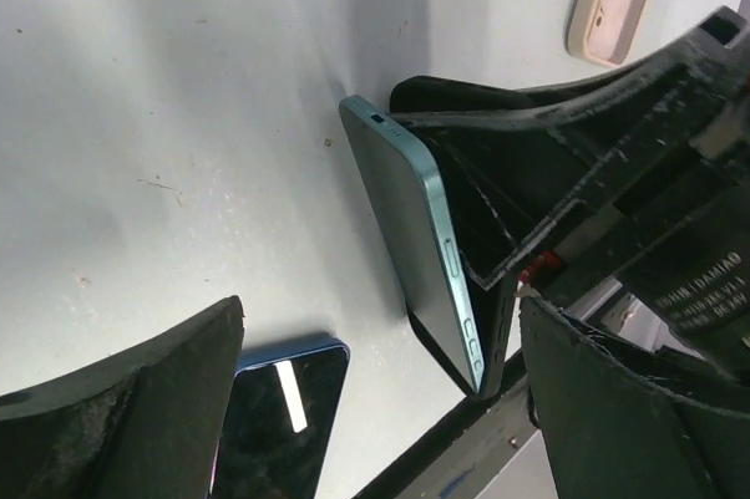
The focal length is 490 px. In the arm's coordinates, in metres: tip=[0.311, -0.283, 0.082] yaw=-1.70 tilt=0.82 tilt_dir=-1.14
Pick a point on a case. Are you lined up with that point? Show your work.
Case: at (604, 5)
Spot straight below the gripper: (258, 233)
Gap right in the image ≈ 0.253 m
Gap up in the image ≈ 0.081 m
Image right, in the arm's axes = (cos(yaw), sin(yaw)) = (cos(-1.70), sin(-1.70)) = (-0.129, -0.992)
Image up, in the arm's axes = (-sin(yaw), cos(yaw)) = (0.992, -0.129)
Move = gap right × image right + gap up × image up = 0.253 × (-0.129, -0.992) + 0.081 × (0.992, -0.129) = (0.048, -0.261) m
Goal = tip + move = (0.311, -0.283) + (0.048, -0.261) = (0.359, -0.544) m
Distance to move = √(0.048² + (-0.261)²) = 0.265 m
Lined up (within 0.02 m)? 0.265 ≥ 0.02, so no
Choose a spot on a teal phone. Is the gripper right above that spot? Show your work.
Teal phone: at (419, 249)
Spot straight below the gripper: (258, 233)
Gap right in the image ≈ 0.046 m
Gap up in the image ≈ -0.006 m
Image right, in the arm's axes = (cos(yaw), sin(yaw)) = (cos(-1.70), sin(-1.70)) = (-0.129, -0.992)
Image up, in the arm's axes = (-sin(yaw), cos(yaw)) = (0.992, -0.129)
Move = gap right × image right + gap up × image up = 0.046 × (-0.129, -0.992) + (-0.006) × (0.992, -0.129) = (-0.012, -0.045) m
Goal = tip + move = (0.311, -0.283) + (-0.012, -0.045) = (0.299, -0.328) m
Distance to move = √((-0.012)² + (-0.045)²) = 0.047 m
Lined up (within 0.02 m)? 0.047 ≥ 0.02, so no
